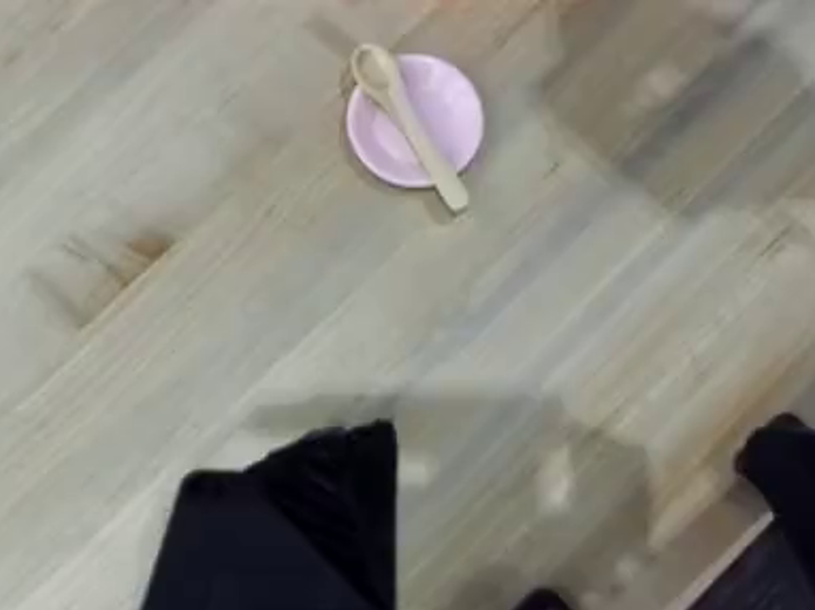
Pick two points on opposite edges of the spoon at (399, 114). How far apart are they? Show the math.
Actual size ≈ 11.4 cm
Edges: (361, 44), (454, 212)
Apparent size = sqrt((454 - 361)^2 + (212 - 44)^2) = 192 px
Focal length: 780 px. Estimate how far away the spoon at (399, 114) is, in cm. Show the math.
Distance from the camera = focal length * actual size / apparent size = 780 * 11.4 / 192 = 46.3 cm
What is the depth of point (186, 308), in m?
0.445
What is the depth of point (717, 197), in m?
0.467
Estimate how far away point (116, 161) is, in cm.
44.9
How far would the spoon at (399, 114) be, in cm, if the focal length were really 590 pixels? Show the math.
Distance from the camera = focal length * actual size / apparent size = 590 * 11.4 / 192 = 35.0 cm
